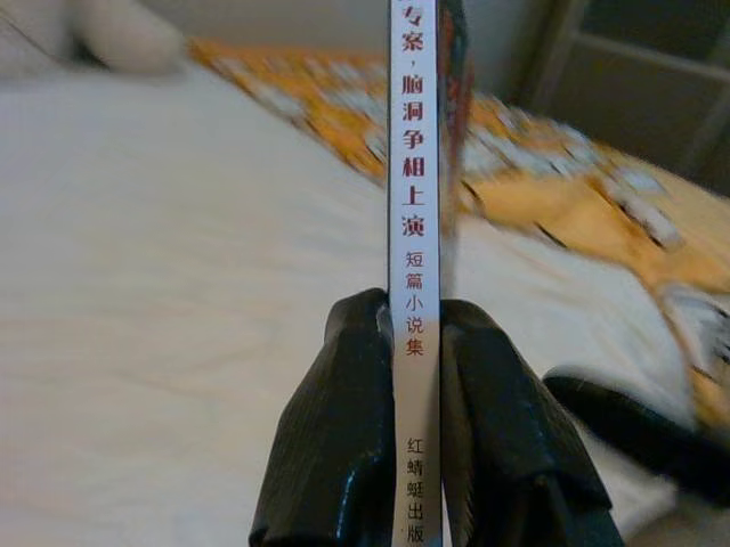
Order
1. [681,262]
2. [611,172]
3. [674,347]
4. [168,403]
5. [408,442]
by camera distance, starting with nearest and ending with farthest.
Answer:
[408,442] < [168,403] < [674,347] < [681,262] < [611,172]

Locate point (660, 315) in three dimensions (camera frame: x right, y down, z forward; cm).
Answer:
(39.2, 5.5, 62.4)

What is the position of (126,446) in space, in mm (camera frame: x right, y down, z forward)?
(-177, 124, 331)

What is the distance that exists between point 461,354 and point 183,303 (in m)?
0.45

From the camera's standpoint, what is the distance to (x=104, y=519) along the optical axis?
283mm

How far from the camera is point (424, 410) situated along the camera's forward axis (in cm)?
8.4

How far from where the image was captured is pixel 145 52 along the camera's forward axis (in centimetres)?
94.3

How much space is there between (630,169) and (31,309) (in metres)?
1.16

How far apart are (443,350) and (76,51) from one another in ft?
3.76

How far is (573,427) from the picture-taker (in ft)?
0.22

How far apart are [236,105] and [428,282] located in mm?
1024

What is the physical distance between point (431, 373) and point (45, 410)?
37.1 centimetres

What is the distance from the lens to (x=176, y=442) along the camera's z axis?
34.4cm

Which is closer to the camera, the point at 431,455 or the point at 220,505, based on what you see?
the point at 431,455

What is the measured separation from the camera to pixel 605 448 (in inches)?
7.39

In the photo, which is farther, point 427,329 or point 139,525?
point 139,525

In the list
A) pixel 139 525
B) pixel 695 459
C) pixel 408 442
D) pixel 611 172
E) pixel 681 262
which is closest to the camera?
pixel 408 442

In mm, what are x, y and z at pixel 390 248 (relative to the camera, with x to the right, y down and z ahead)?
(4, -5, 86)

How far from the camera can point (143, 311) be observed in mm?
456

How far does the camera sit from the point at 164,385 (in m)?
0.39

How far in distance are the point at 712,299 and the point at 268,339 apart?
2.029 ft

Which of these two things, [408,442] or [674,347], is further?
[674,347]

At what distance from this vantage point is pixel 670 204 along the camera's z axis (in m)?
0.94
